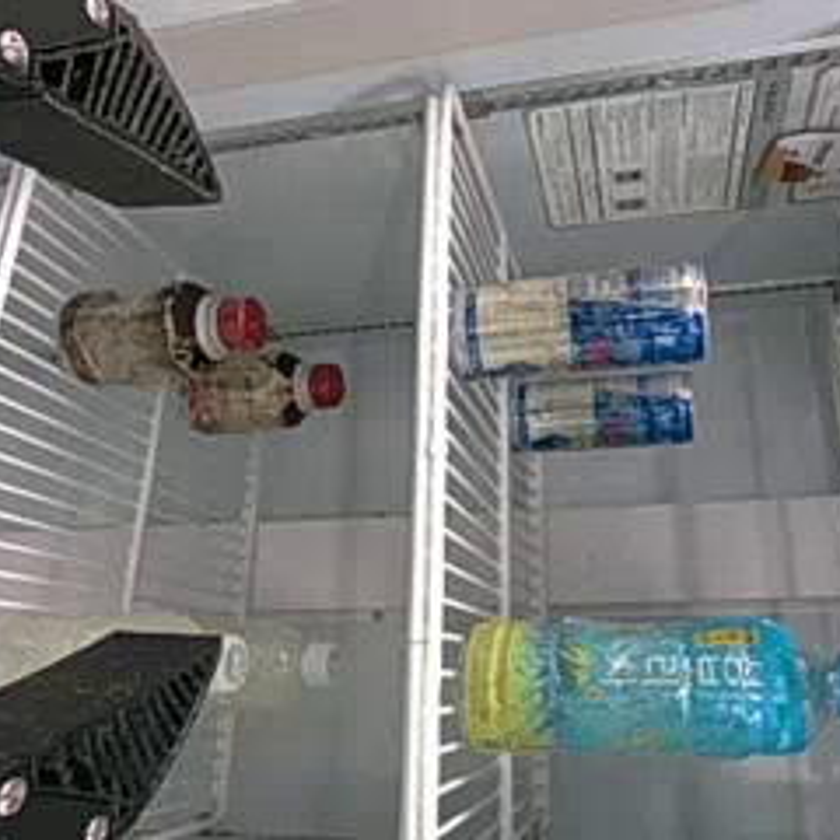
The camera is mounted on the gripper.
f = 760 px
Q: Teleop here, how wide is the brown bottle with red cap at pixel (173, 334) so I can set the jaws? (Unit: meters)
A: About 0.063 meters.
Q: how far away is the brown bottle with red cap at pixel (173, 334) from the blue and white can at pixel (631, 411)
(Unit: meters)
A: About 0.308 meters.
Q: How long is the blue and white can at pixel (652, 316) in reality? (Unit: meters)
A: About 0.129 meters.
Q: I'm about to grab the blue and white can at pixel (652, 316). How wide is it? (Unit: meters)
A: About 0.051 meters.
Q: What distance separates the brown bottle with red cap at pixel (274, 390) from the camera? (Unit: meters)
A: About 0.612 meters.
